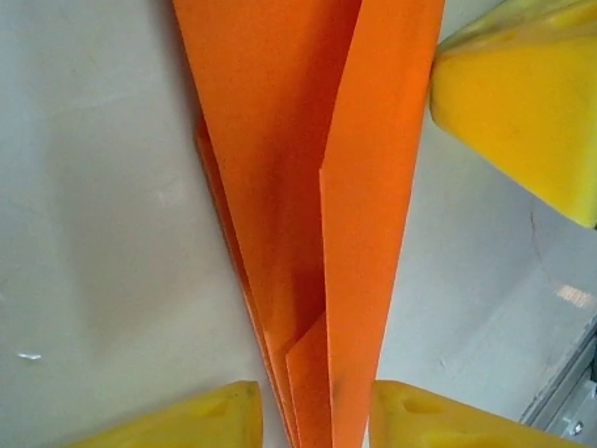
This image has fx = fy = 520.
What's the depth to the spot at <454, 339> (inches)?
approximately 6.5 inches
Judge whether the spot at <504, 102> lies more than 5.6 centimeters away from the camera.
yes
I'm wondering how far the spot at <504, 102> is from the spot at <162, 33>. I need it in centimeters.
approximately 6.2 centimeters
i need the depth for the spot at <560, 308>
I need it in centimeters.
approximately 23.6 centimeters
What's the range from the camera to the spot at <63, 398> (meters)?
approximately 0.077 meters
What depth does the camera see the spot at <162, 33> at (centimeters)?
approximately 6.9 centimeters
